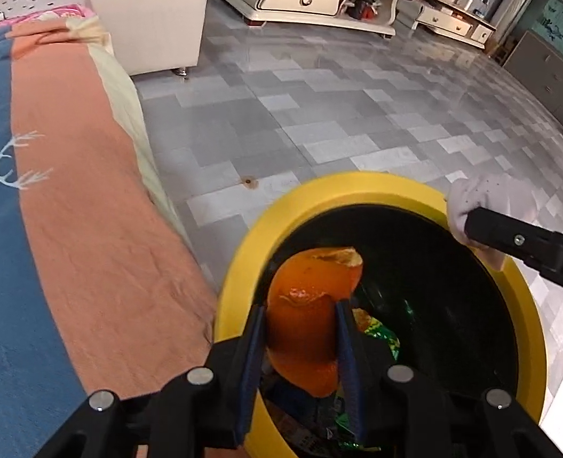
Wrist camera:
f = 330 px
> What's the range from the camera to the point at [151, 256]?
214 millimeters
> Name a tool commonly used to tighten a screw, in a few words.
A screwdriver
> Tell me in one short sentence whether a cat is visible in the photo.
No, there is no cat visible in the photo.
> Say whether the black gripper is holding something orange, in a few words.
Yes, it is.
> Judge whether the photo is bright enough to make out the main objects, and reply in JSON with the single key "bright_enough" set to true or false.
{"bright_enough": true}
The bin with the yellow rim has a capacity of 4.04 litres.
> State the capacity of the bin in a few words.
4.04 litres
